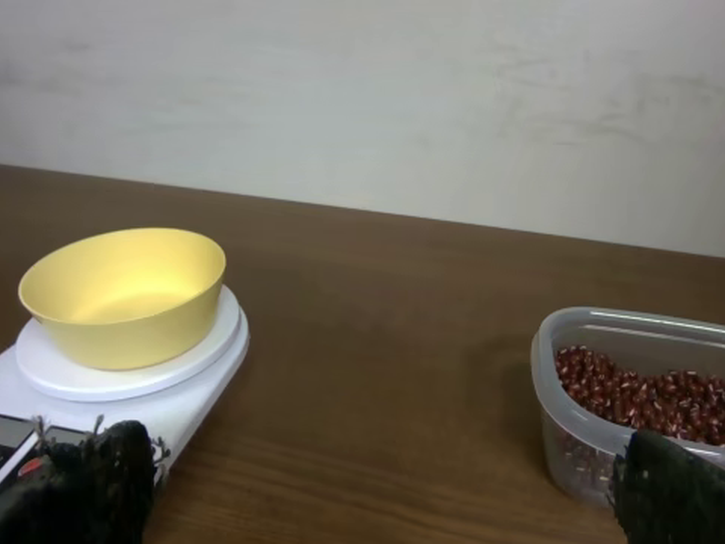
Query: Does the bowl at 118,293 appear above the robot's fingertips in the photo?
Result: Yes.
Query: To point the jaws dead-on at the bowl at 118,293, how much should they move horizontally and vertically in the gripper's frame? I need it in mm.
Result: 202 millimeters left / 93 millimeters down.
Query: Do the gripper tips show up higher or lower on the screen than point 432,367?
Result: Lower.
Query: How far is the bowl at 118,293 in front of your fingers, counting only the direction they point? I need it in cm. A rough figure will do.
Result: Approx. 25 centimeters.
